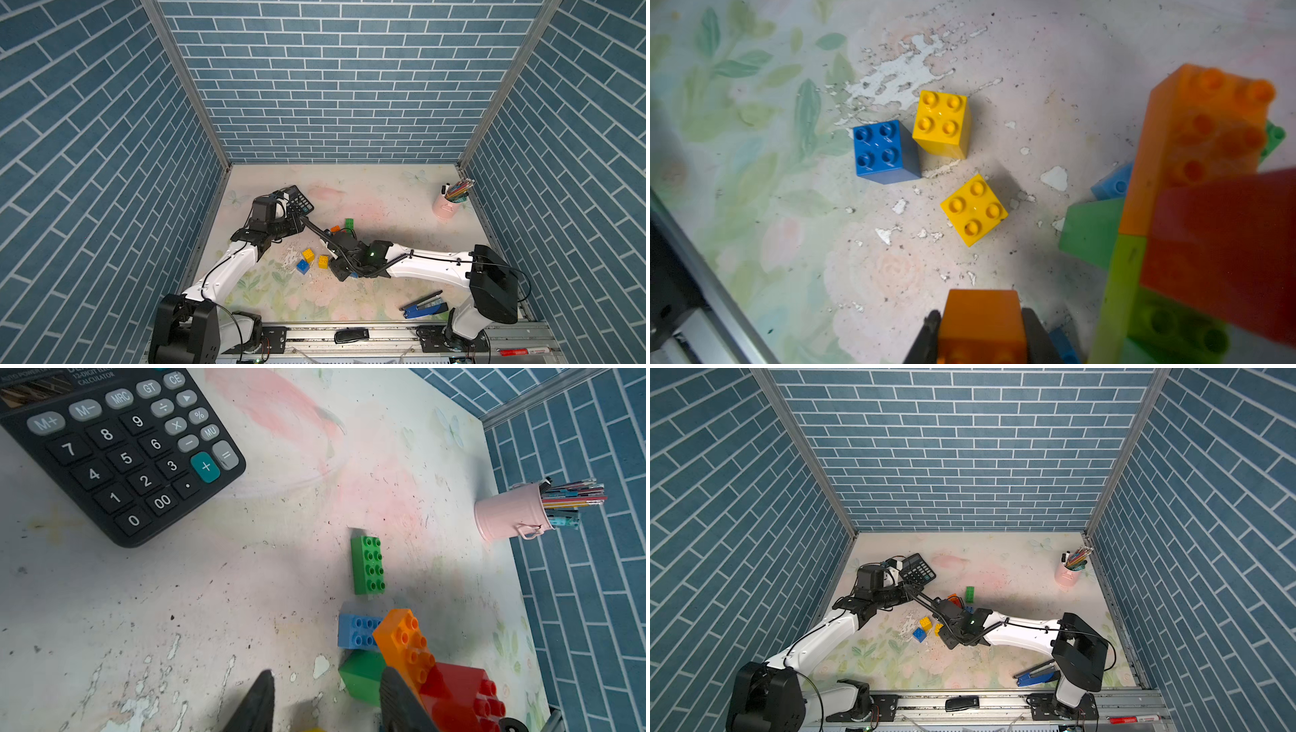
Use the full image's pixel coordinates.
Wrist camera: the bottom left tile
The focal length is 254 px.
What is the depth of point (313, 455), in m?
0.308
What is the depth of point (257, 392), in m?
0.278
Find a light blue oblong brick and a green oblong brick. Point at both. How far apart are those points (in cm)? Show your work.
Light blue oblong brick: at (356, 632), depth ≈ 26.6 cm
Green oblong brick: at (366, 565), depth ≈ 29.7 cm
Difference in the image plane ≈ 6.3 cm
Depth difference = 29.7 - 26.6 = 3.1 cm
Total distance = √(difference in the image plane² + depth difference²) = √(6.3² + 3.1²) = 7.0 cm
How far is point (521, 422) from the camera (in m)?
0.709
